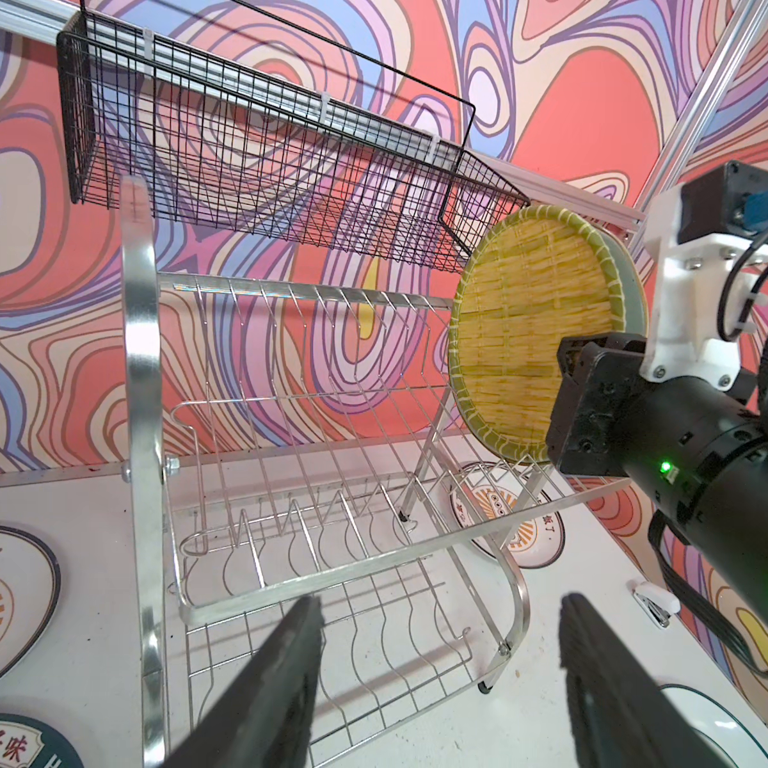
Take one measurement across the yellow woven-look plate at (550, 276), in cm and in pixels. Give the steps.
Physical span ~ 18.4 cm
Opposite edges: (463, 416), (604, 232)
Apparent span = sqrt((604 - 463)**2 + (416 - 232)**2) = 232 px
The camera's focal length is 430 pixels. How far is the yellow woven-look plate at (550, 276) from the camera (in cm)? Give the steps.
Depth = focal length * physical span / apparent span = 430 * 18.4 / 232 = 34.1 cm
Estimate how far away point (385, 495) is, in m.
0.638
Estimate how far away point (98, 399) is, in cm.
52.9
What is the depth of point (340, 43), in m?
0.454
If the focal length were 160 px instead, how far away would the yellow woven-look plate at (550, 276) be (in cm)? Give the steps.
Depth = focal length * physical span / apparent span = 160 * 18.4 / 232 = 12.7 cm
